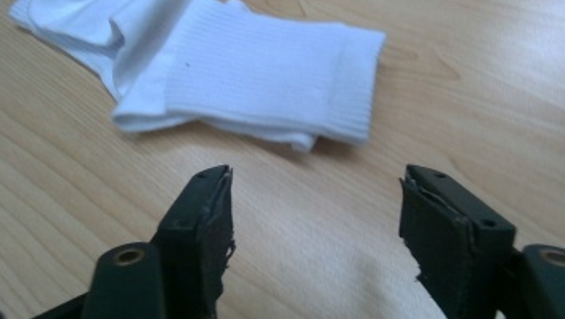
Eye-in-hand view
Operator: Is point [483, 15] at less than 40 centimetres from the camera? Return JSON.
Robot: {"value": true}
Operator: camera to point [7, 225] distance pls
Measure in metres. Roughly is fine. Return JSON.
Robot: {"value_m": 0.17}
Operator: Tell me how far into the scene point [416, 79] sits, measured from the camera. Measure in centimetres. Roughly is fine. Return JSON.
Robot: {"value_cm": 19}
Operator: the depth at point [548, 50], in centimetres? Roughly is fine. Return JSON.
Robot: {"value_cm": 19}
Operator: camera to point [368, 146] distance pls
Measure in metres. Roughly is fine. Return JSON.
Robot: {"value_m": 0.17}
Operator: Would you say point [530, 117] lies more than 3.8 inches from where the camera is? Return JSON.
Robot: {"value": true}
